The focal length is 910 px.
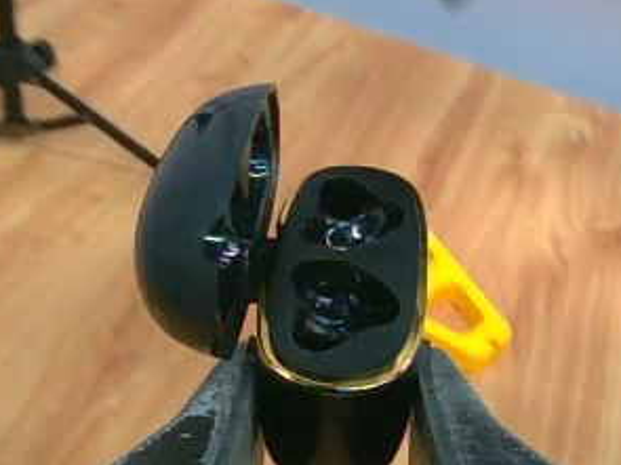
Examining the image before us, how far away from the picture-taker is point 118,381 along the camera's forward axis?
1.602 feet

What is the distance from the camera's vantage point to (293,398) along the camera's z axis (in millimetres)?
117

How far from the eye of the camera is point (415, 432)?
11.8 centimetres

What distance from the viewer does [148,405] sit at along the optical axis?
48.0 centimetres

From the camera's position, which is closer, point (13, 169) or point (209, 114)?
point (209, 114)

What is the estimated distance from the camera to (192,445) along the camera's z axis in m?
0.100

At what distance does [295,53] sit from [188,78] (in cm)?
9.6

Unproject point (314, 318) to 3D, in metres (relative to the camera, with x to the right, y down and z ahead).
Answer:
(0.001, 0.012, 0.123)

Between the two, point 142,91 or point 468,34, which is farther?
point 468,34

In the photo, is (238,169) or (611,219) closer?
(238,169)

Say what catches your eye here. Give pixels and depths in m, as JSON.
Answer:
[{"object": "case", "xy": [342, 295], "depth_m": 0.127}]

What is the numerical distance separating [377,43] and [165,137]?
0.224 m

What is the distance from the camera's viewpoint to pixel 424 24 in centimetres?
83.1

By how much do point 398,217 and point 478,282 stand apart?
17.78 inches

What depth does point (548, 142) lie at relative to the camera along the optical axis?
703mm

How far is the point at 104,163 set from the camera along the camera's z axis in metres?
0.616

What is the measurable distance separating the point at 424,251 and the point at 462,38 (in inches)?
28.43

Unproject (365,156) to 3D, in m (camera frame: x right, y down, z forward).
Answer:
(0.040, -0.054, 0.660)
